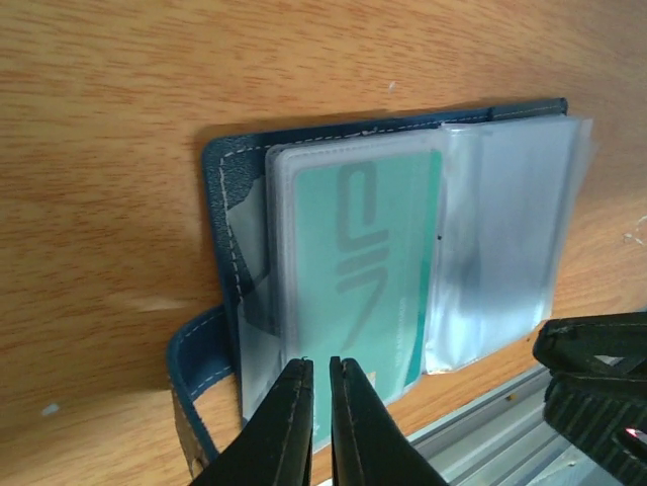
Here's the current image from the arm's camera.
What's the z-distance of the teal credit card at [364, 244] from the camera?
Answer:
~109 mm
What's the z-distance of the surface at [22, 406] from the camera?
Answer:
~82 mm
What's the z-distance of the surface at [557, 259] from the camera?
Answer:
~177 mm
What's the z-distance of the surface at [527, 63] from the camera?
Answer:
~149 mm
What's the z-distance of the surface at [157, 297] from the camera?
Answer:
~92 mm
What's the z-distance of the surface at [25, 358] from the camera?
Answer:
~80 mm
